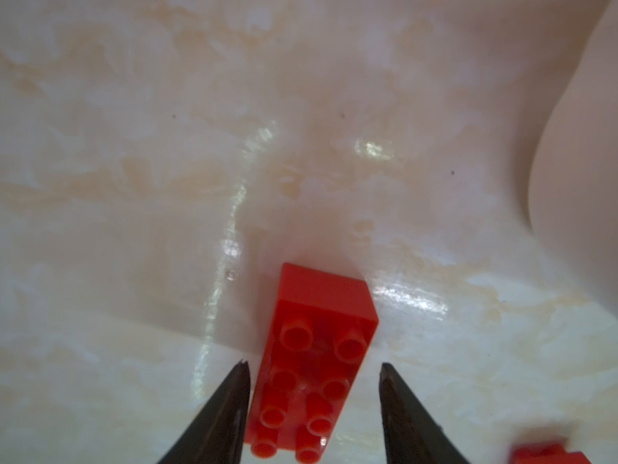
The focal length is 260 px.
- direct distance point (192, 31)–the red brick near (318, 362): 94 millimetres.
- point (154, 361) camera depth: 109 millimetres.
- point (154, 361) distance from point (591, 43): 172 millimetres.
- depth at the red brick near (318, 362): 82 millimetres.
